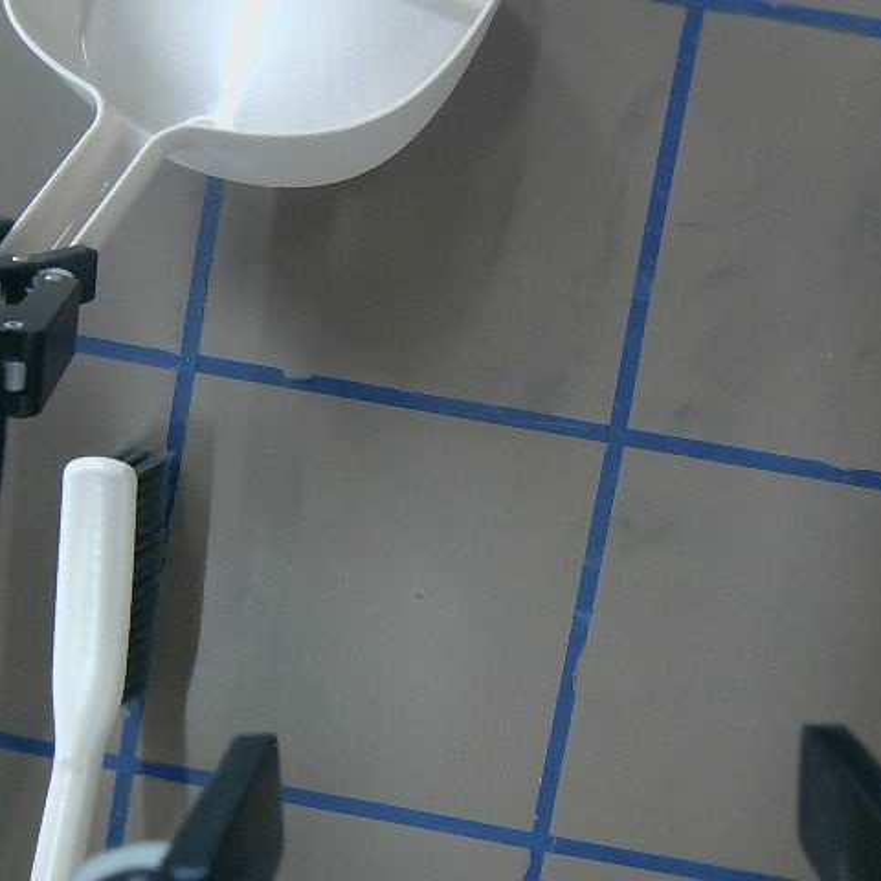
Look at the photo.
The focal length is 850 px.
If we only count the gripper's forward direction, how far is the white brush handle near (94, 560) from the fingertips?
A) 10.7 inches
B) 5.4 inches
A) 10.7 inches
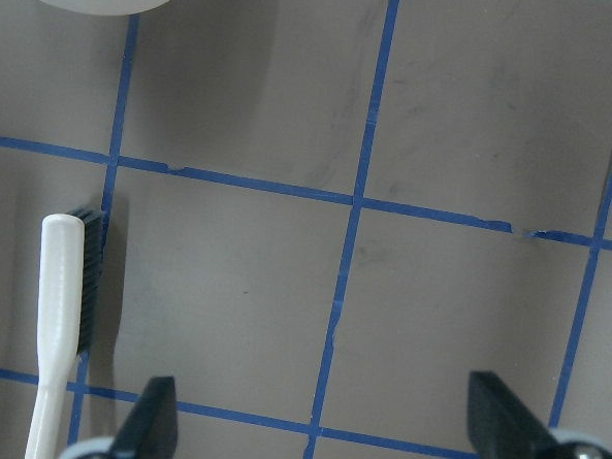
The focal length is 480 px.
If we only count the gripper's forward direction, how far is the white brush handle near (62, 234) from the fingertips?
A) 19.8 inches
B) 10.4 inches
B) 10.4 inches
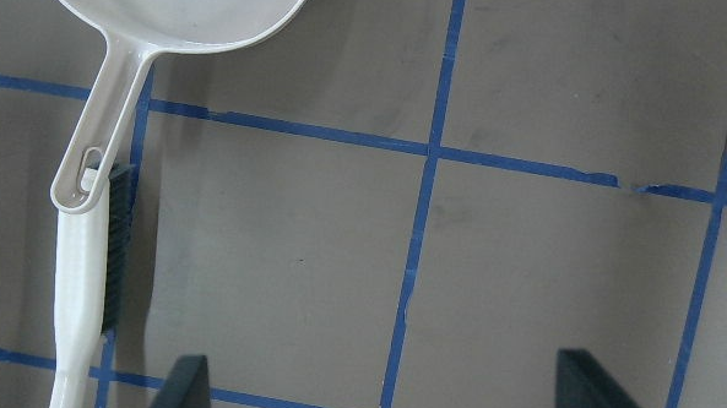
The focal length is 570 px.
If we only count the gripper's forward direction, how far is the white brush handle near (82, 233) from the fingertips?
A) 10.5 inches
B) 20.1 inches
A) 10.5 inches
